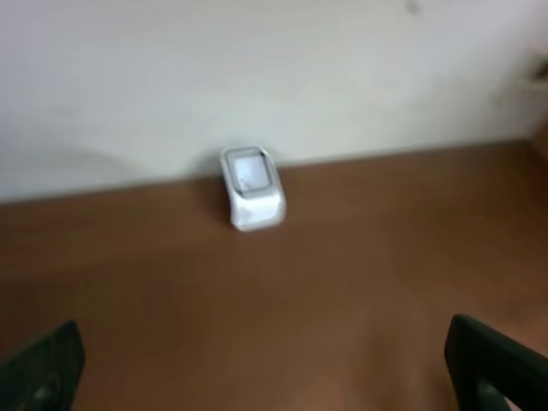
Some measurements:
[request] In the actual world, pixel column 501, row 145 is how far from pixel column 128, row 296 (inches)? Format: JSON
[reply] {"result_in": 38.5}
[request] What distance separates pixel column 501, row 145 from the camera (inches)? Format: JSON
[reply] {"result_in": 38.9}
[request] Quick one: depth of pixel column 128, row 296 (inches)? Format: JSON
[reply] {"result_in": 21.9}
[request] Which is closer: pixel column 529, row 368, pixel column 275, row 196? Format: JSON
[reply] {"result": "pixel column 529, row 368"}
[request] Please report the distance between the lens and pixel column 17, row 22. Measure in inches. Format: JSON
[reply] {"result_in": 16.8}
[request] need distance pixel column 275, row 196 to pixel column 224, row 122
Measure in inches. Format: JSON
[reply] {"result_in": 6.3}
